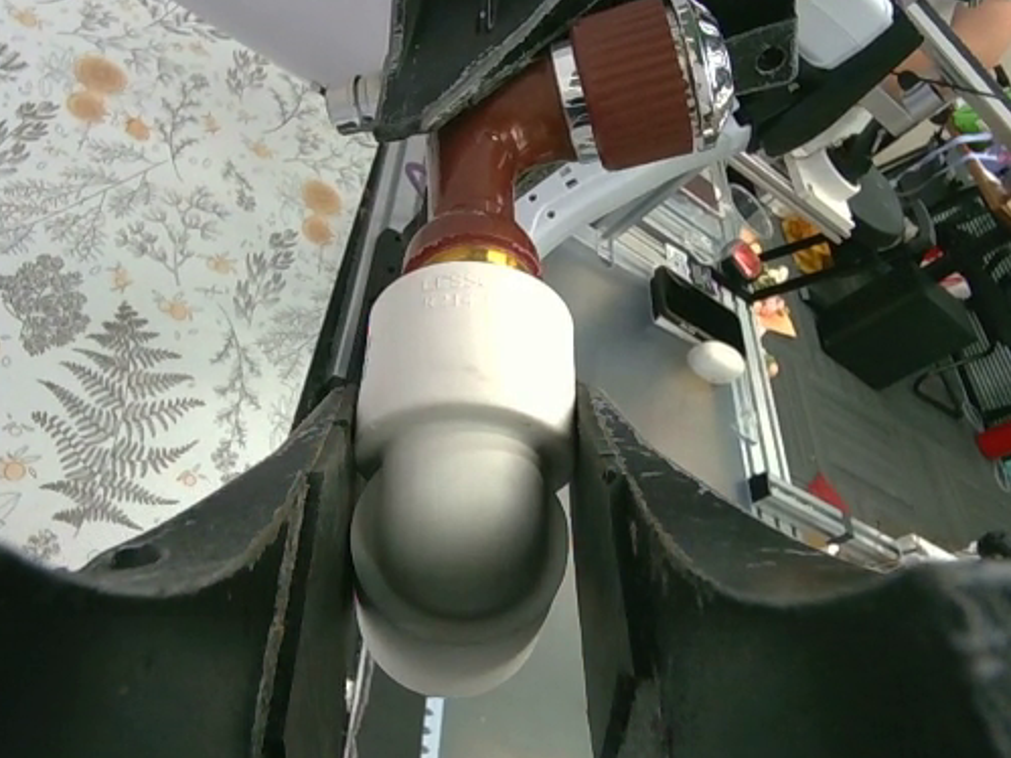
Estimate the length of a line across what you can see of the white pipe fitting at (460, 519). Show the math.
Real span ≈ 6.7 cm
Endpoints: (452, 693), (472, 262)
Apparent span = sqrt((472 - 452)^2 + (693 - 262)^2) = 431 px
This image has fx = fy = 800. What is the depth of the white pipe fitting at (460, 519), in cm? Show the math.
Depth = focal length * real span / apparent span = 800 * 6.7 / 431 = 12.4 cm
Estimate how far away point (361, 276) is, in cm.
68.8
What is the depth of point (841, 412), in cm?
304.8
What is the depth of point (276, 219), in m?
0.667
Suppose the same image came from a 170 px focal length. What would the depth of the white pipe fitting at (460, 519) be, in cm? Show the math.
Depth = focal length * real span / apparent span = 170 * 6.7 / 431 = 2.6 cm
